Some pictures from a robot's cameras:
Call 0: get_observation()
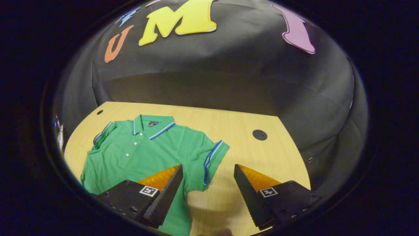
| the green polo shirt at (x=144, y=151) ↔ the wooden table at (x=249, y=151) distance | 287 mm. |
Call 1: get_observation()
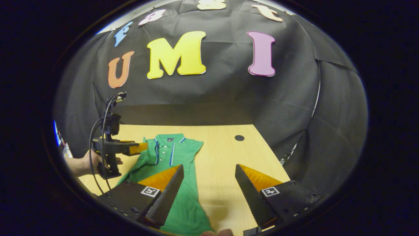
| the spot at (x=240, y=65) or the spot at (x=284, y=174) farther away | The spot at (x=240, y=65). |
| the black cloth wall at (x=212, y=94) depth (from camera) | 532 mm. |
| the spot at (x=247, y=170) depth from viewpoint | 113 mm. |
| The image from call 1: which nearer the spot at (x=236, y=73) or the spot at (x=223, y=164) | The spot at (x=223, y=164). |
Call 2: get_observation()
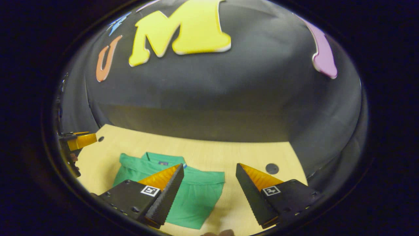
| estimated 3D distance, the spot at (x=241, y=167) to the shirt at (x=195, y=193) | 196 mm. |
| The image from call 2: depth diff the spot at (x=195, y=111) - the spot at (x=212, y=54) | 105 mm. |
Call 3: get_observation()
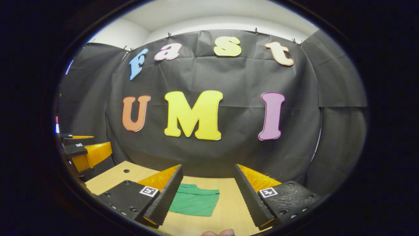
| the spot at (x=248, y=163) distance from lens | 581 mm. |
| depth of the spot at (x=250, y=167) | 587 mm. |
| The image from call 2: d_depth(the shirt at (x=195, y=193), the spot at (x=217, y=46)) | 29 mm. |
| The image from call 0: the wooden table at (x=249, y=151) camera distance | 260 mm. |
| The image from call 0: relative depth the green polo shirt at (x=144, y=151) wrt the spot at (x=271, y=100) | -143 mm. |
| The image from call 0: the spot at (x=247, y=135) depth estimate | 317 mm. |
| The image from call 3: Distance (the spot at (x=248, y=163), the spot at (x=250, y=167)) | 40 mm. |
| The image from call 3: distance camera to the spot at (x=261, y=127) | 530 mm. |
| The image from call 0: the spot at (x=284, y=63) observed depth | 240 mm. |
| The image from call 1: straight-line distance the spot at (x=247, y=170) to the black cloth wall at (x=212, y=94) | 471 mm. |
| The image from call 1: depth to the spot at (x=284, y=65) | 408 mm. |
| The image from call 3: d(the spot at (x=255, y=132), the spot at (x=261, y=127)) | 46 mm. |
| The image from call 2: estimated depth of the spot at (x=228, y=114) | 294 mm. |
